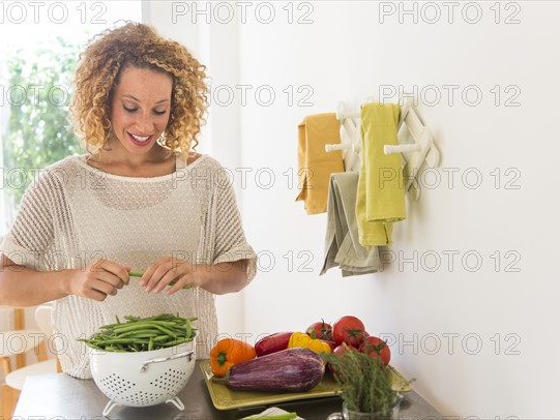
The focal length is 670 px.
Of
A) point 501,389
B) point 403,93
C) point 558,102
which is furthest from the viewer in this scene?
point 403,93

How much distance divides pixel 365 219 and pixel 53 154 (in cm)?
280

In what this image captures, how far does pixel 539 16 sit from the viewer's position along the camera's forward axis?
3.34 ft

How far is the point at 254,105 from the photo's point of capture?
274 cm

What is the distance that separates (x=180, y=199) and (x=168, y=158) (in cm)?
11

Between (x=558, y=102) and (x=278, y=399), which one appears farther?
(x=278, y=399)

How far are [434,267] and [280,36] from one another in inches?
50.6

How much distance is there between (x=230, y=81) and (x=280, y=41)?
2.02 ft

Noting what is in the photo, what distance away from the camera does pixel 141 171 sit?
5.31ft

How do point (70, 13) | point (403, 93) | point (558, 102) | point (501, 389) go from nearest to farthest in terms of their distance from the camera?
1. point (558, 102)
2. point (501, 389)
3. point (403, 93)
4. point (70, 13)

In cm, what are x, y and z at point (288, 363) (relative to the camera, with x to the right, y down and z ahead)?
(2, 30, 131)

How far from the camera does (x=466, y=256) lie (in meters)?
1.26

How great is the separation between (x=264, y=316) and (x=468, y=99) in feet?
5.63

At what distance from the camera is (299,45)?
217 cm

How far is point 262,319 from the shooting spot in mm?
2792

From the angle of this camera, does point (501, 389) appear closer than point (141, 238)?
Yes

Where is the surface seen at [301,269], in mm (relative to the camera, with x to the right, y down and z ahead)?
(73, 200, 2259)

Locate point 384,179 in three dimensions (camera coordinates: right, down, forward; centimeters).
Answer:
(22, -6, 141)

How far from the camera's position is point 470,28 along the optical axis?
1212mm

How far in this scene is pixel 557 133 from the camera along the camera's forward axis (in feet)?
3.24

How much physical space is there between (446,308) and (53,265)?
2.95 feet

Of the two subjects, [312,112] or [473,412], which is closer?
[473,412]

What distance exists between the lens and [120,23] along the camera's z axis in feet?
11.2
